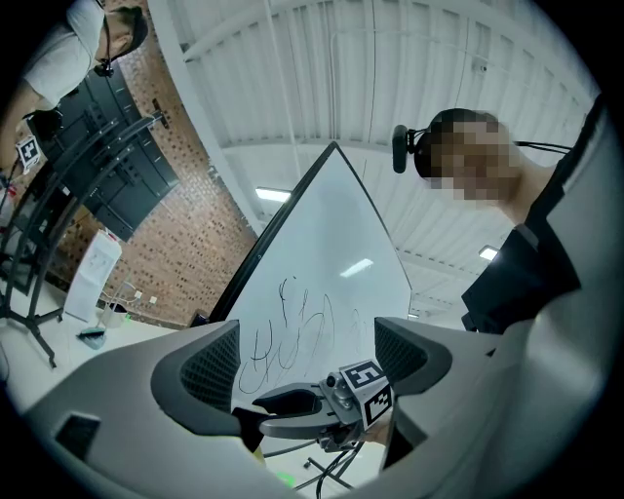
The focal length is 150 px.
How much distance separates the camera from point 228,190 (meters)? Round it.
2.28 m, roughly.

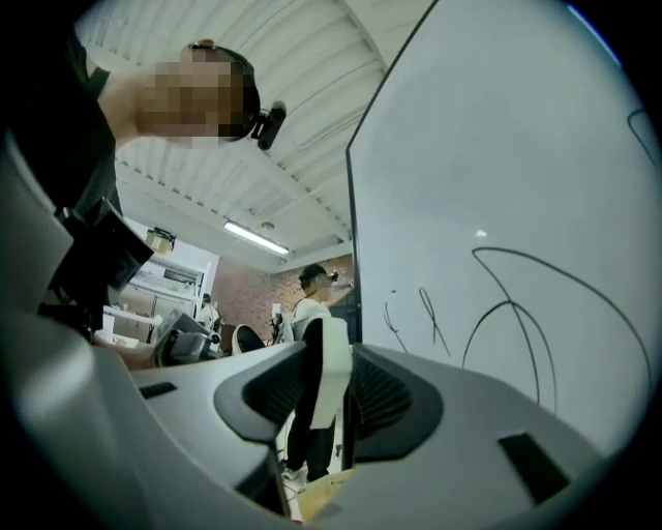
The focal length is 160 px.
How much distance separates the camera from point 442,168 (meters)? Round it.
0.12 m, roughly.

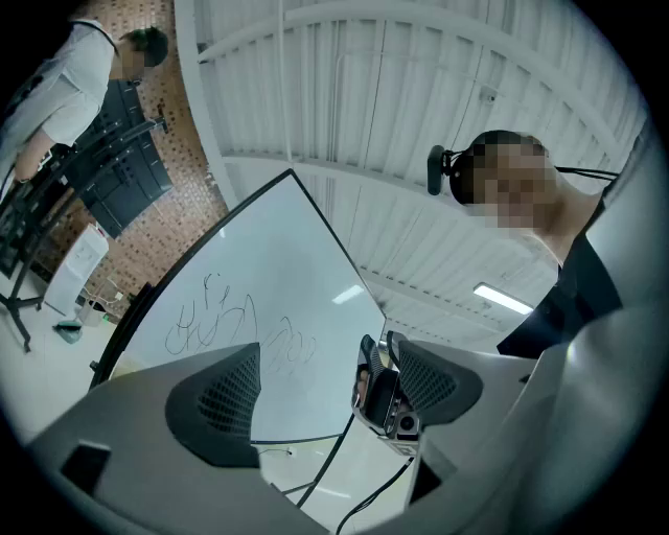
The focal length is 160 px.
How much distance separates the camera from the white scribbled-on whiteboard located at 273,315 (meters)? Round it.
0.47 m, roughly.

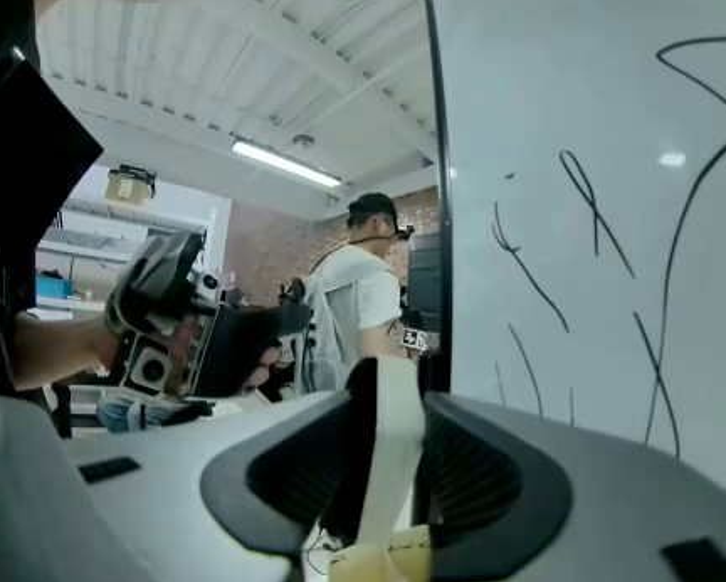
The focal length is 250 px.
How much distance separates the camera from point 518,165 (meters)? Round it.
0.12 m, roughly.

